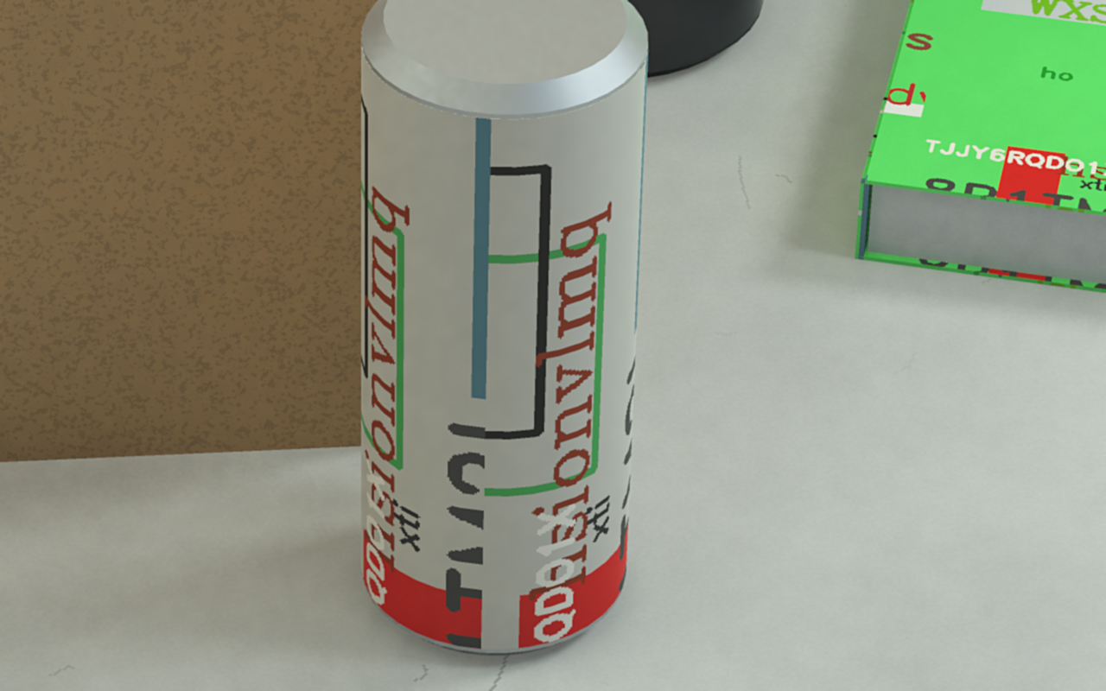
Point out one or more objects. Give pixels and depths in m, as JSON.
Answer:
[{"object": "can", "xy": [498, 313], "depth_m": 0.863}]

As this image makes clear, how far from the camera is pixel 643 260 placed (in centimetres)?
102.8

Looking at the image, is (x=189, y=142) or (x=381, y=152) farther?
(x=189, y=142)

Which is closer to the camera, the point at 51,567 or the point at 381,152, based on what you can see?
the point at 381,152

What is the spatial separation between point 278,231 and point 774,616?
0.414ft

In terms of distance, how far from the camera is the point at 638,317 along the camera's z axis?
3.315 ft

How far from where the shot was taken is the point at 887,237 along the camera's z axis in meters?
1.028

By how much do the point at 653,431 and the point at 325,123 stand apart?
106 mm

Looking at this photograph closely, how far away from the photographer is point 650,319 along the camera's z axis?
1010mm

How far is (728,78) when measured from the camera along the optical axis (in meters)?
1.089

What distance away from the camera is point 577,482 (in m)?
0.892

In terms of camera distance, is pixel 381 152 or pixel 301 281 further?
pixel 301 281

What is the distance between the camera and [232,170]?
927mm

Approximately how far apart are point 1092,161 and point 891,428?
3.47 inches

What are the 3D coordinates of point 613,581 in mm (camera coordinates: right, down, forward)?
(12, 47, 919)

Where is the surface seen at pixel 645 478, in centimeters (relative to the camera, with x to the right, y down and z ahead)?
(1.9, 2.8, 96.4)

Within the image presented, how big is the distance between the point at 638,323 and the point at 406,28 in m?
0.171

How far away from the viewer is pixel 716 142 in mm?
1067
